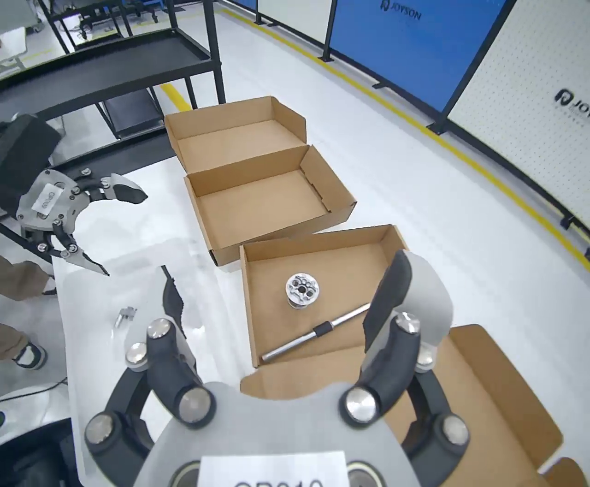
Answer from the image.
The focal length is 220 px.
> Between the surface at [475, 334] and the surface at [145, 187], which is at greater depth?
The surface at [145, 187].
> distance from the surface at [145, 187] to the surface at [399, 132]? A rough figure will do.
Around 151 cm.
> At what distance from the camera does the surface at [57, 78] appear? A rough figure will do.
Around 51 cm.
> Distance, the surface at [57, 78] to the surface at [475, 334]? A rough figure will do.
Around 102 cm.
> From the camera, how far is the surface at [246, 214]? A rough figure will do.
Around 51 cm.
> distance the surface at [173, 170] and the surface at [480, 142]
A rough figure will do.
Around 185 cm.
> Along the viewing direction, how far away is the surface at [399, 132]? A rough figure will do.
Around 143 cm.
